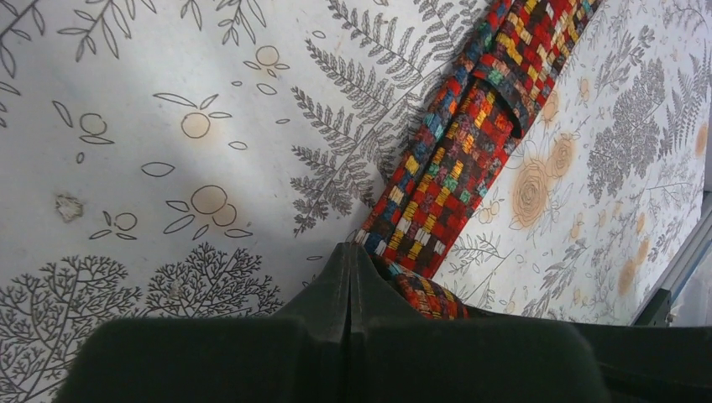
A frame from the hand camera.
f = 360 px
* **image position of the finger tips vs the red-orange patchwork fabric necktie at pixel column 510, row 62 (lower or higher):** lower
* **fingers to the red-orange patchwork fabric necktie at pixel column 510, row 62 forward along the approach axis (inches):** 4
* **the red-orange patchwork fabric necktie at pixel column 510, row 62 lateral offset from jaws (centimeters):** right 8
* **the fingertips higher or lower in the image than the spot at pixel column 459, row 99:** lower
